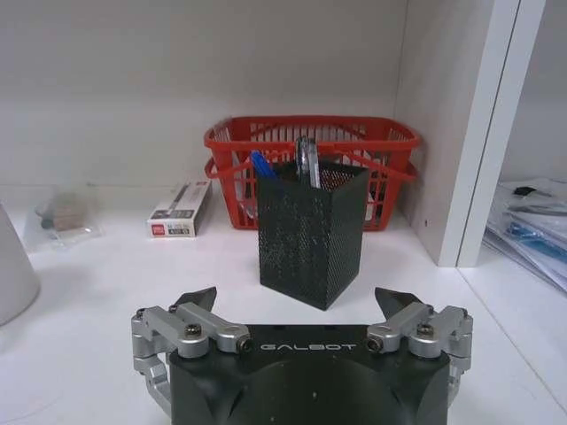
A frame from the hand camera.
* **the point at 75,305 z-depth:** 29.2 cm
* **further back: the point at 350,287 or the point at 292,66:** The point at 292,66
* **greater camera distance (the point at 525,122, the point at 395,178):** The point at 525,122
* **lens-to-point at 65,411 distance:** 20.5 cm
* **the point at 258,178 camera distance:** 27.5 cm
